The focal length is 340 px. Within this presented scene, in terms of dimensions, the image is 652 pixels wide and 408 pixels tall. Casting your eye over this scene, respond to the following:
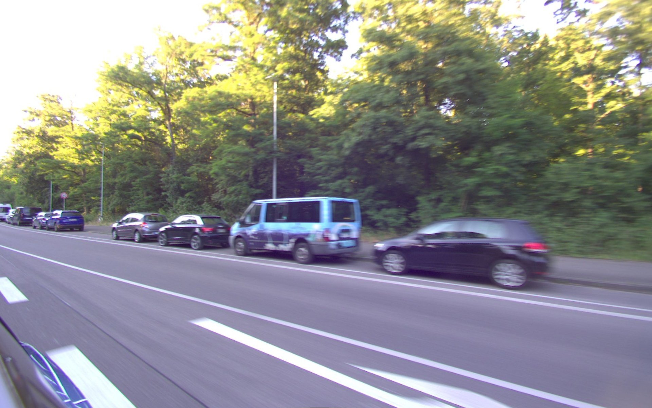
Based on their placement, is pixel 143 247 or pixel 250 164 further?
pixel 250 164

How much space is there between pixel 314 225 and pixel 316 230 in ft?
0.46

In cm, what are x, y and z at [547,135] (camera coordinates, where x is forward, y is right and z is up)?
(1594, 1064, 308)

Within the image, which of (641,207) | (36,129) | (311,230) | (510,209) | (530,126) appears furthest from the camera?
(36,129)

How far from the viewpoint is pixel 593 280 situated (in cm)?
769

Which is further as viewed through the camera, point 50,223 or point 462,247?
point 50,223

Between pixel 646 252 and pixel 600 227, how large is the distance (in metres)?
1.45

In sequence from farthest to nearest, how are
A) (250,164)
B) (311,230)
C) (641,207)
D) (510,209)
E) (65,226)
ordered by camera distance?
(65,226) → (250,164) → (510,209) → (641,207) → (311,230)

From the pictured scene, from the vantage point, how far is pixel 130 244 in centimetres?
1648

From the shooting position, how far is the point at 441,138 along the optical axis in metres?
13.3

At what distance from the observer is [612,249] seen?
10.6 m

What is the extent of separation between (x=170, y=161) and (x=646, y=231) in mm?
32521

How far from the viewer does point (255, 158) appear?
20.6 meters

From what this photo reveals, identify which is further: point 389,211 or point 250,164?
point 250,164

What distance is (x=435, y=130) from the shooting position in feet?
45.1

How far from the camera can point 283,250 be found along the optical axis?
10709 mm

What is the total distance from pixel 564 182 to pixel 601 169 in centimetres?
109

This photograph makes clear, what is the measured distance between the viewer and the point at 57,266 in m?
9.49

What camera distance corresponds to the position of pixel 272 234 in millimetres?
10871

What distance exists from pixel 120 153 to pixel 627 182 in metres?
42.1

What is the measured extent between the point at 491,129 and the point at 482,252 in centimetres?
719

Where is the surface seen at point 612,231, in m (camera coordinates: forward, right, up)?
(11.05, 9.50, -0.90)

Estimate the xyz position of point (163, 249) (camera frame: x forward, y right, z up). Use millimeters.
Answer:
(14546, -6758, -1927)
